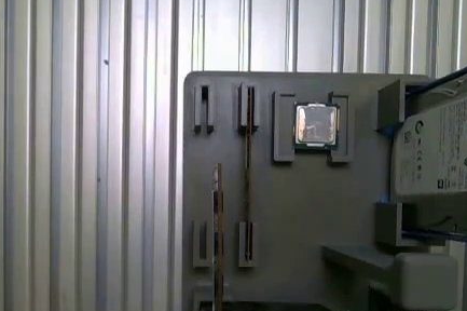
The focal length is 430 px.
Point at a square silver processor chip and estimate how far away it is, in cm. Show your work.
Position in the image: (314, 118)
Edge pixels: (316, 104), (316, 148)
Apparent size = 148 − 104 = 44 px
True size ≈ 3.5 cm
Distance from the camera = focal length × true size ÷ apparent size = 430 × 3.5 ÷ 44 = 34.2 cm
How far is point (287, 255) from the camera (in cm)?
35.4
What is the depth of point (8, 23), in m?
0.355
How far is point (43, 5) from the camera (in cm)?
35.3
